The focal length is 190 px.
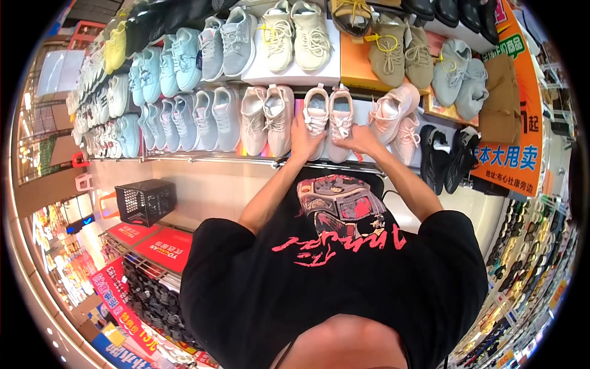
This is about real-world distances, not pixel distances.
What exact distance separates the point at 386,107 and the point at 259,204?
40.2 centimetres

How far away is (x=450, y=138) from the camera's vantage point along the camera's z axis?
521 mm

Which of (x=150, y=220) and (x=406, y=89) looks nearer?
(x=406, y=89)

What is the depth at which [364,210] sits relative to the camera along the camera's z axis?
321 mm

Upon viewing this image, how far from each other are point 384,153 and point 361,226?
23.9 cm

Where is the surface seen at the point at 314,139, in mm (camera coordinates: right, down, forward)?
(51, -128, 534)

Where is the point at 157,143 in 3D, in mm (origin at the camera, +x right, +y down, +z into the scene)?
(-656, -193, 701)

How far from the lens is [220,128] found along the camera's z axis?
0.598 meters

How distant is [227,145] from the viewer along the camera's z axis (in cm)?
65.0

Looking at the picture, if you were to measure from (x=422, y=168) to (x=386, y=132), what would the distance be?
208 millimetres

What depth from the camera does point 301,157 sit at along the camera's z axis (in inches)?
19.88

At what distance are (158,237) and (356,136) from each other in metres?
1.955

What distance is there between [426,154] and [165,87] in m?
0.950

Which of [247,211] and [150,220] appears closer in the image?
[247,211]

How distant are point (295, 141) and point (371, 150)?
205mm

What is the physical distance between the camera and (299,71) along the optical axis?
46.9 centimetres

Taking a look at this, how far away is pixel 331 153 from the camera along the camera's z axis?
587mm

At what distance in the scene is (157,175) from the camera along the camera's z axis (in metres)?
1.817

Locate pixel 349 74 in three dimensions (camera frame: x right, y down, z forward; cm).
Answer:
(14.8, -30.8, 45.3)

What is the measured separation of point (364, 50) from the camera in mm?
422
